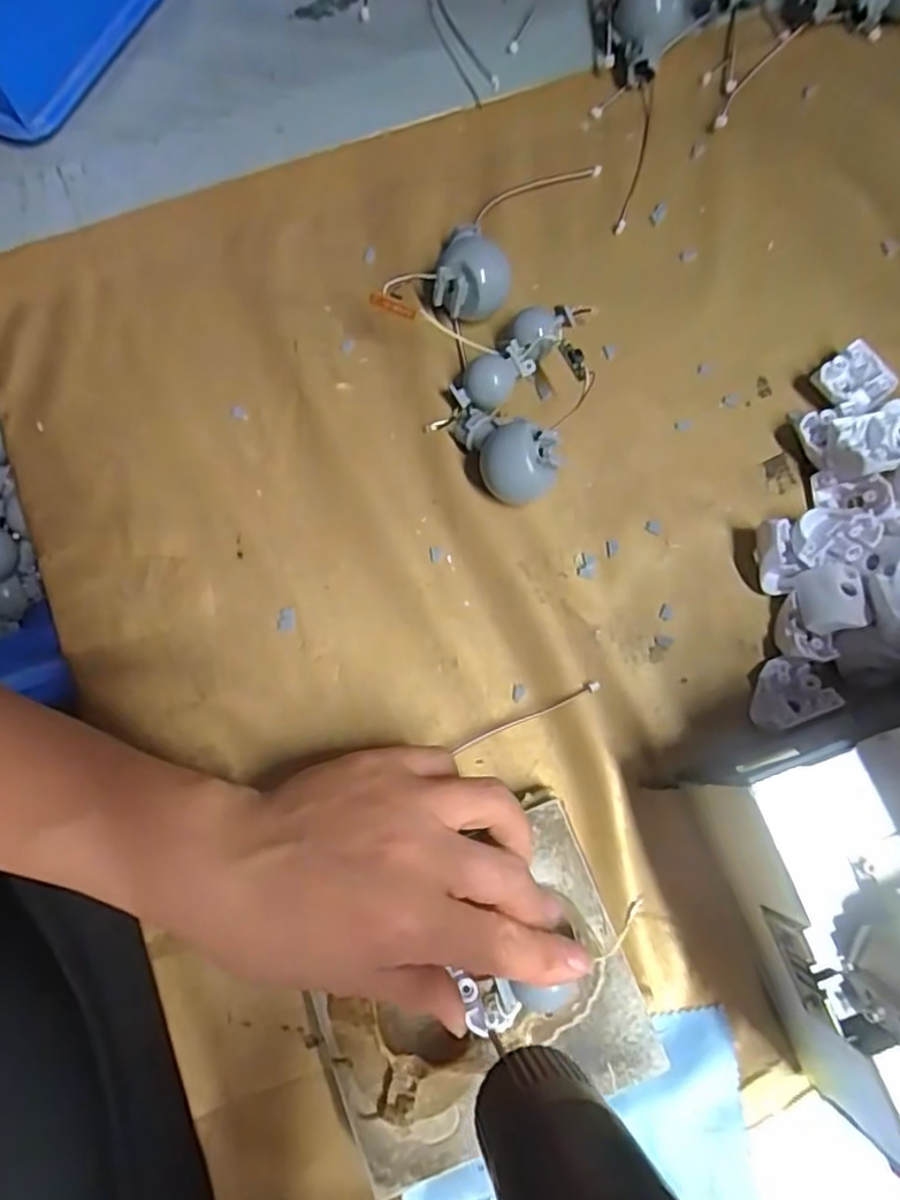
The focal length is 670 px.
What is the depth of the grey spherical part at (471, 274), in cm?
33.9
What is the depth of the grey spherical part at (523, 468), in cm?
31.2
